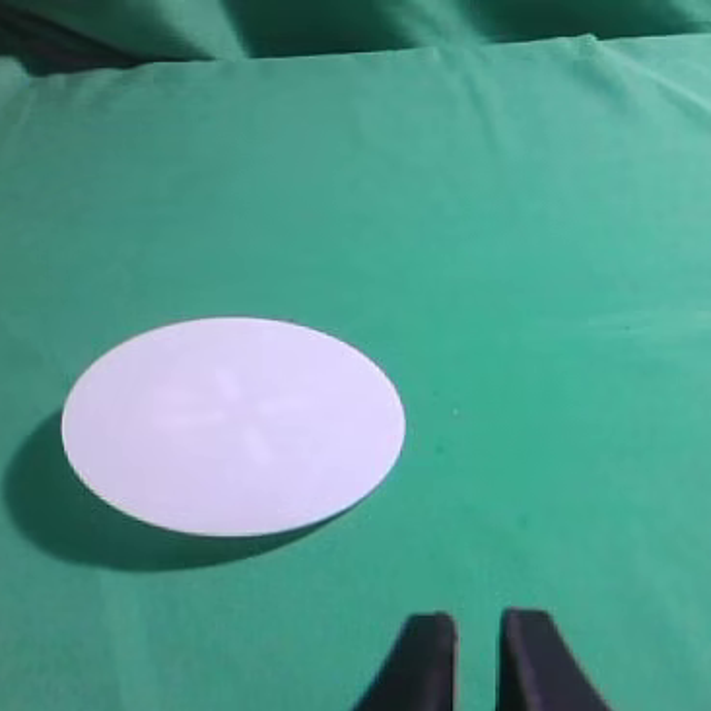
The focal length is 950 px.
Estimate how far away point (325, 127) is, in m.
0.561
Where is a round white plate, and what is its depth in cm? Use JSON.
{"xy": [216, 426], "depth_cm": 33.8}
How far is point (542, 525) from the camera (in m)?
0.311
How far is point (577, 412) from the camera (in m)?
0.356
